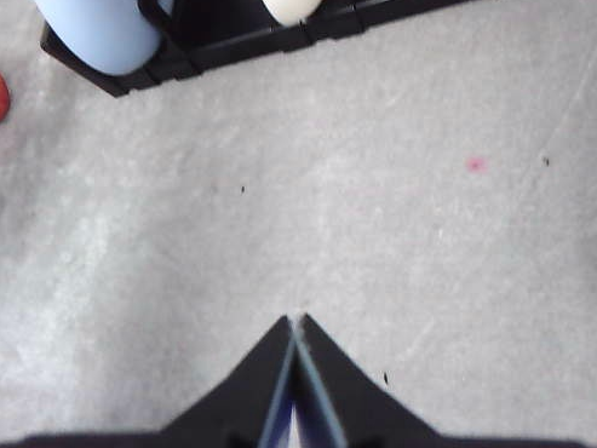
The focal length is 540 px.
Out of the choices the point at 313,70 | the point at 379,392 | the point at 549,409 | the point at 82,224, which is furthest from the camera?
the point at 82,224

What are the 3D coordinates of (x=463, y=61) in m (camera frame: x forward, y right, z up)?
(0.344, 0.103, 0.102)

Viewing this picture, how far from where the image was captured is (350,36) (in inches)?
15.29

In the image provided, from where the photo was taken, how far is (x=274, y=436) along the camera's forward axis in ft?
0.307

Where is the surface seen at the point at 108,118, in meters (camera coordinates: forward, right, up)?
(0.479, -0.166, 0.093)

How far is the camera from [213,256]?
0.386 metres

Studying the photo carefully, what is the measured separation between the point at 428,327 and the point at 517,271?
57 mm

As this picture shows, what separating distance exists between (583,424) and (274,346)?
0.720ft

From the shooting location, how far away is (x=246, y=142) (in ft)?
1.322

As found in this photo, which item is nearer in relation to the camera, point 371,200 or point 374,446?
point 374,446

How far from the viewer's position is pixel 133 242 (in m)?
0.423

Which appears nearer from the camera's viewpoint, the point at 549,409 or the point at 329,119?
the point at 549,409

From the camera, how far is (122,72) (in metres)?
0.405

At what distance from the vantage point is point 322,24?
1.250ft

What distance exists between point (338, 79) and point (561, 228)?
0.583 feet

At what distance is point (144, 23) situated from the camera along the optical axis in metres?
0.391

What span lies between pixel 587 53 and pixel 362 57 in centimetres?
13.9

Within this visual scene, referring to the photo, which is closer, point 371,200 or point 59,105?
point 371,200

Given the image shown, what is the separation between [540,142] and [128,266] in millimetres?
298

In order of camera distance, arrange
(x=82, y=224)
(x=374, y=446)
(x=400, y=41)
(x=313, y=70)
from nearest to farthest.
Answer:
(x=374, y=446) → (x=400, y=41) → (x=313, y=70) → (x=82, y=224)

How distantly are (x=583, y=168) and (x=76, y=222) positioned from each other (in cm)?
37.7

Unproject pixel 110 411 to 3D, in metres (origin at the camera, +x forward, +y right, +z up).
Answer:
(0.386, -0.132, -0.132)

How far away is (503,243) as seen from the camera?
0.991 feet
